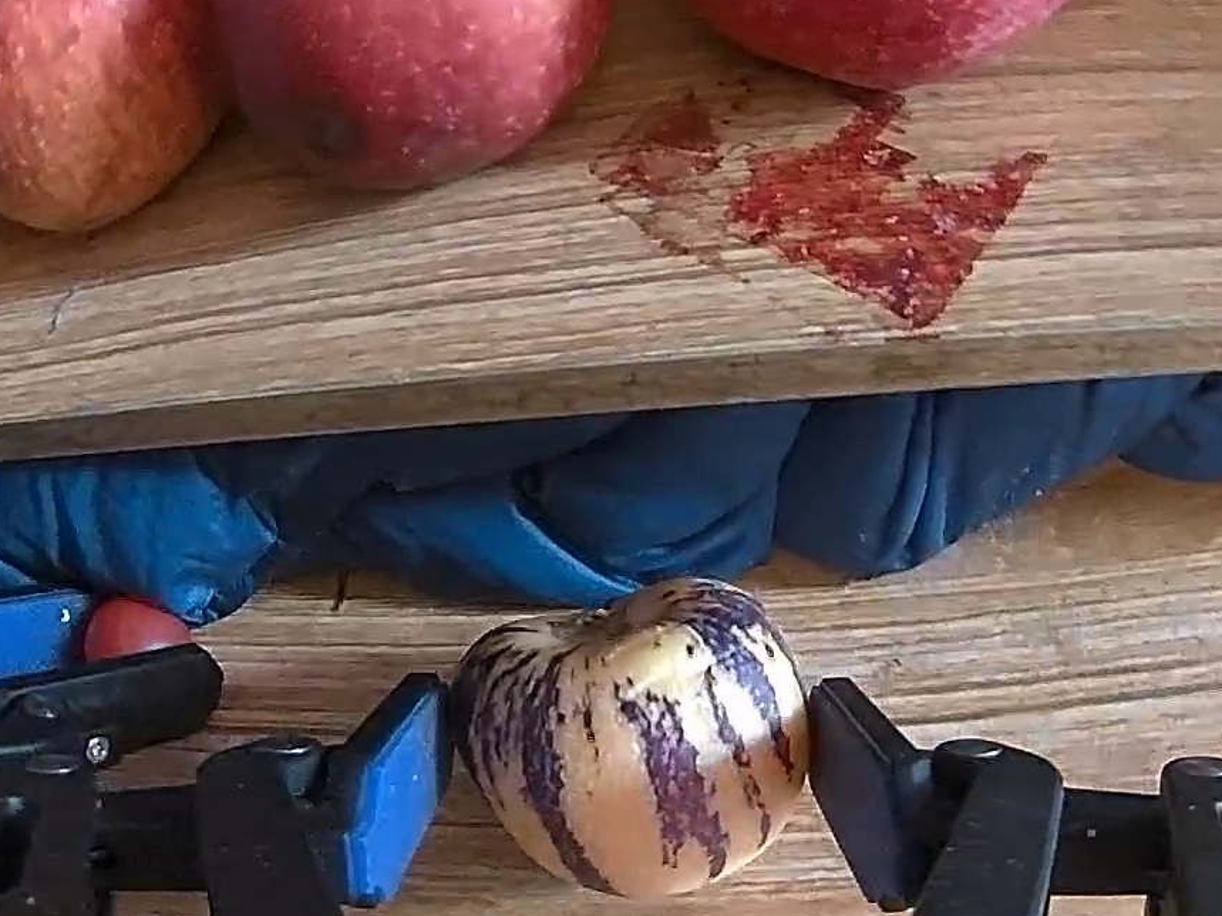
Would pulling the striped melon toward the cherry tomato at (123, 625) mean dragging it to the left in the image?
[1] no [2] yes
2
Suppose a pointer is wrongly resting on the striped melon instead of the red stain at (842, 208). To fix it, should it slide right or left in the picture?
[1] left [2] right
2
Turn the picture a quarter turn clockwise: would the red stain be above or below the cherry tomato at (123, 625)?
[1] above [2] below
2
